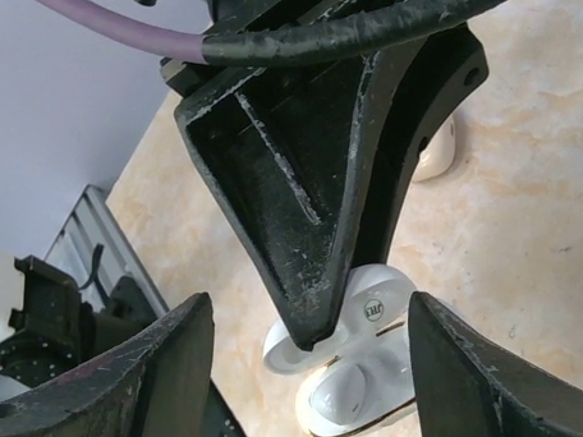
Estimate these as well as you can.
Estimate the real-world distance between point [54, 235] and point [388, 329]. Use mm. 695 mm.
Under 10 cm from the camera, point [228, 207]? No.
